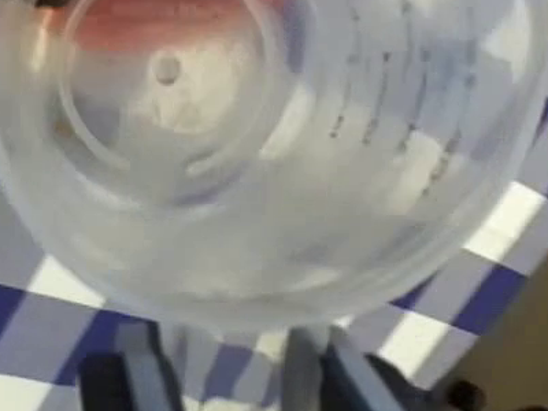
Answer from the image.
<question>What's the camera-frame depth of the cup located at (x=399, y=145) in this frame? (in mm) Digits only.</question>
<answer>177</answer>
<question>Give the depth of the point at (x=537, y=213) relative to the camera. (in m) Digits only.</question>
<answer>0.576</answer>
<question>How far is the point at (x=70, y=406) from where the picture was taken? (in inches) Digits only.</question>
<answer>17.5</answer>
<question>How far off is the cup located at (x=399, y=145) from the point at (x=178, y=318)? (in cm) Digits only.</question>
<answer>4.9</answer>
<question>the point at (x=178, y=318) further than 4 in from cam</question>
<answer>yes</answer>
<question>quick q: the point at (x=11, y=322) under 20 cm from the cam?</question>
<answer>no</answer>
